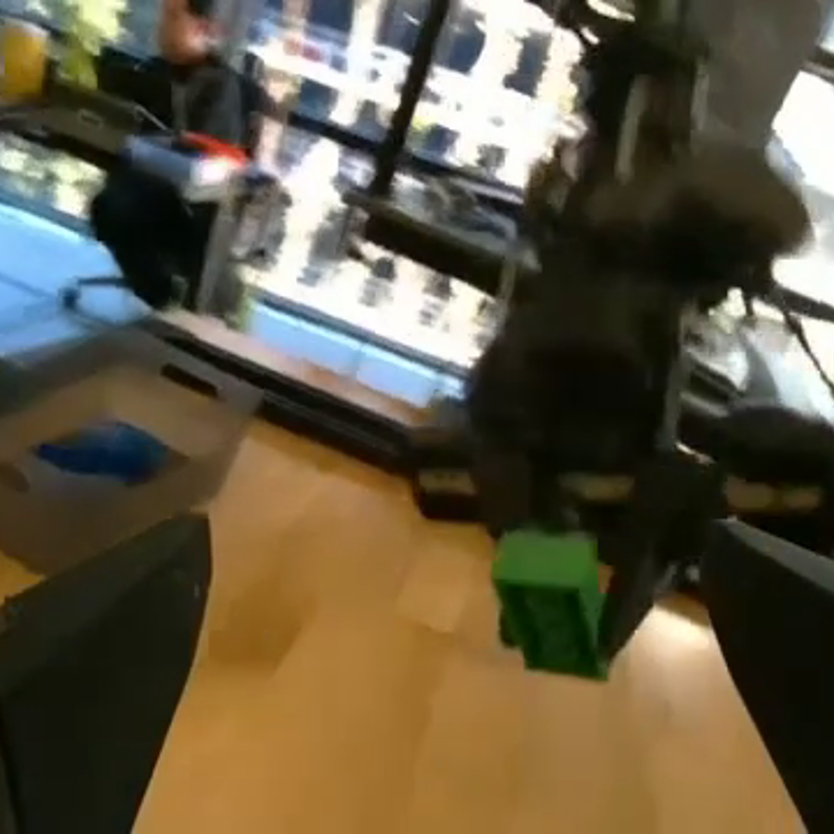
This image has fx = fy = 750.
Give your best guess for how wide the green block near (547, 582) is. In m, please.
=> approx. 0.038 meters
What is the Euclidean distance between the grey bin near (8, 404) and the green block near (547, 582) in m?
=> approx. 0.435 meters
